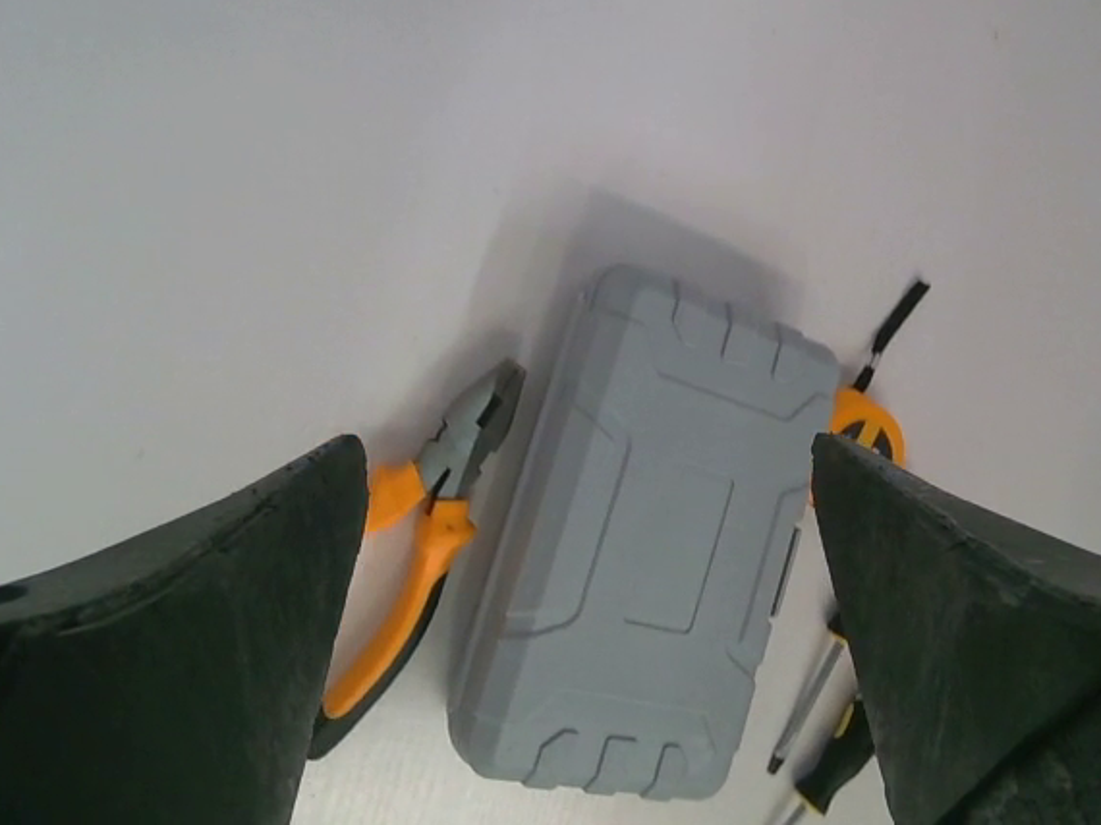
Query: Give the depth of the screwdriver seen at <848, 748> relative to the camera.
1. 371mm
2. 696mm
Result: 1
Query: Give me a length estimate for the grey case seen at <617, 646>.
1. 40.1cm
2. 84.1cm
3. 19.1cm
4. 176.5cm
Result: 3
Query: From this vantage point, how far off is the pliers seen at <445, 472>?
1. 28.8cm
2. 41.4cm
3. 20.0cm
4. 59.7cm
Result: 1
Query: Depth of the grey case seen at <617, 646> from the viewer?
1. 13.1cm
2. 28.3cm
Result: 2
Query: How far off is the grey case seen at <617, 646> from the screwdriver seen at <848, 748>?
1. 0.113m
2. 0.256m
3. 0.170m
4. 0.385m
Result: 3
